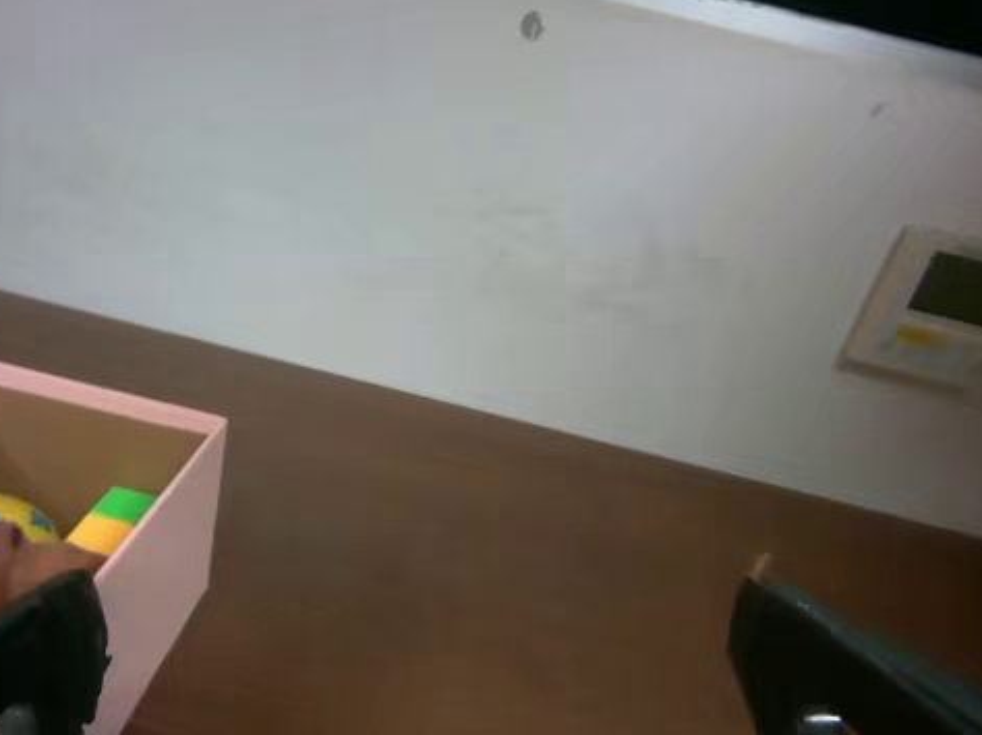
Along the approach vector, what's the offset from the TCP to the box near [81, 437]? (in mm)
Answer:
215mm.
is the box more right than the gripper fingers
Answer:
No.
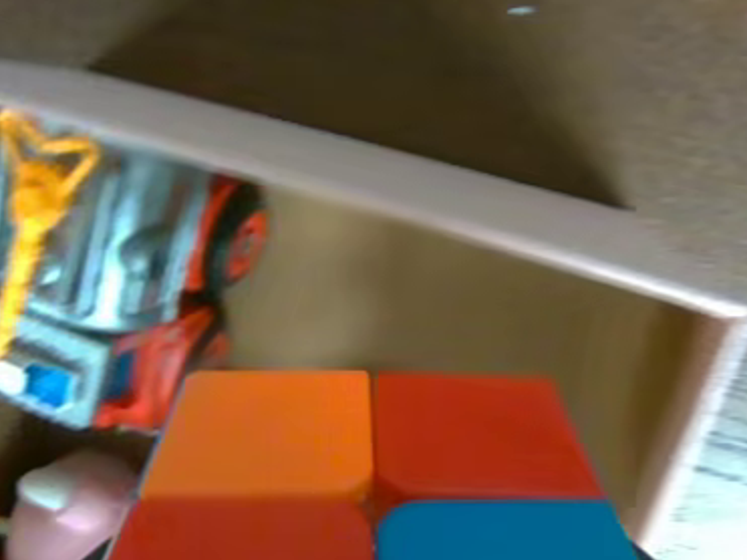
Along the approach vector, what's the offset from the TCP to the box near [443, 268]? (in mm)
Answer:
122mm.
is the box near [443, 268] more right than the gripper fingers
Answer:
Yes.
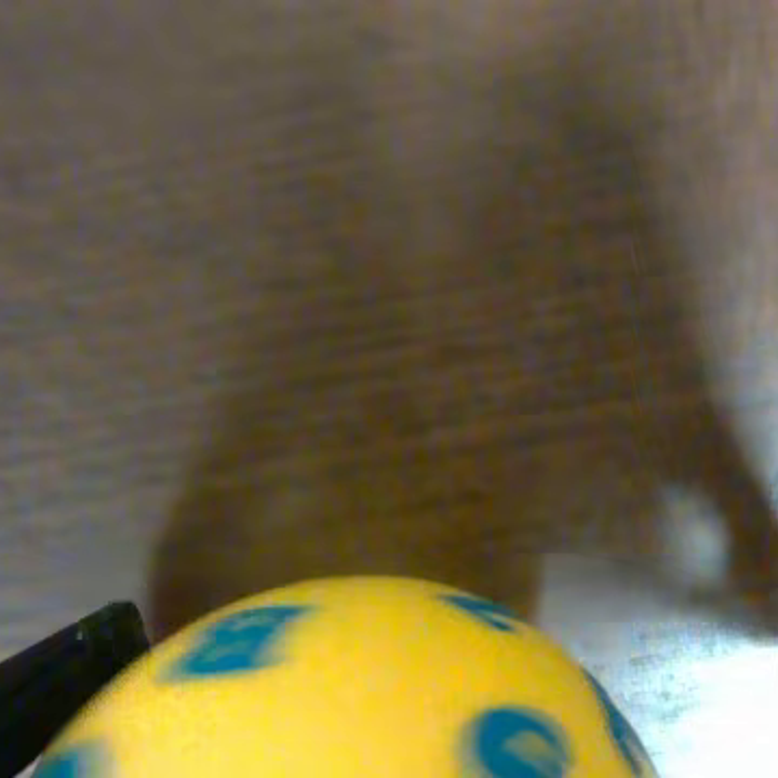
is the ball more right than the gripper fingers
Answer:
No.
